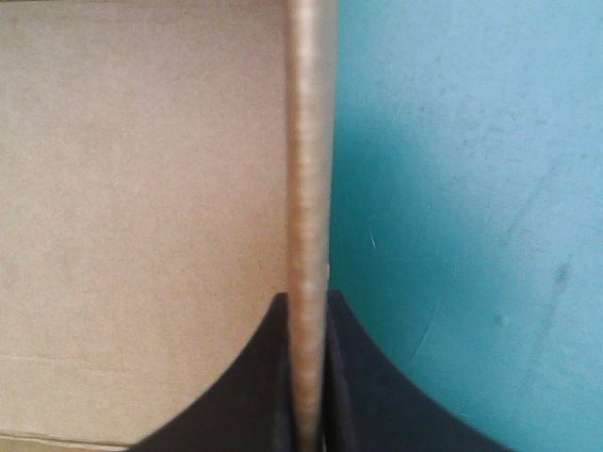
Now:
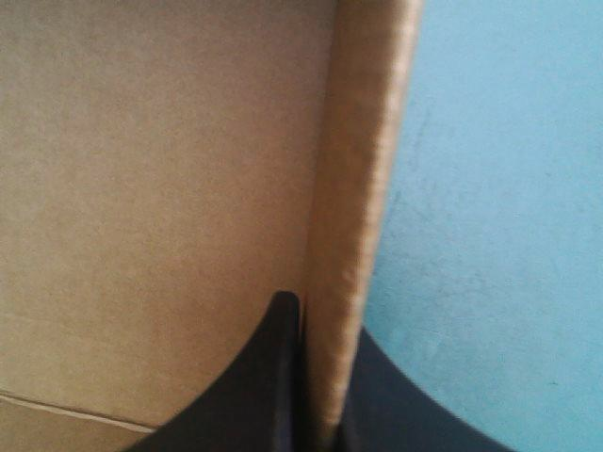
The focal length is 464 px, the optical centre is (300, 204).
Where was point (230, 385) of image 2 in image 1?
on the gripper
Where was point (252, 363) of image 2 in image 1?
on the gripper
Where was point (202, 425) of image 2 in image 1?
on the gripper
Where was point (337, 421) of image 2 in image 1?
on the gripper
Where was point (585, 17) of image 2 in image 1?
out of view
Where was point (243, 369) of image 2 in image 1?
on the gripper
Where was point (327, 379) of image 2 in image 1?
on the gripper
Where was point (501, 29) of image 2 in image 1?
out of view
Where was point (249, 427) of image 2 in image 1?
on the gripper
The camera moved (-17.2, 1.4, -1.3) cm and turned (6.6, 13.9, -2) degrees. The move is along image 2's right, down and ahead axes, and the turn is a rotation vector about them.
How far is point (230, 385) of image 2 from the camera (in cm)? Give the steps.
Match in image 1: it moves with the camera, so can't triangulate
Depth ≈ 7.7 cm
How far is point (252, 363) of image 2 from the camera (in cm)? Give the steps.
Match in image 1: it moves with the camera, so can't triangulate
Depth ≈ 8.5 cm
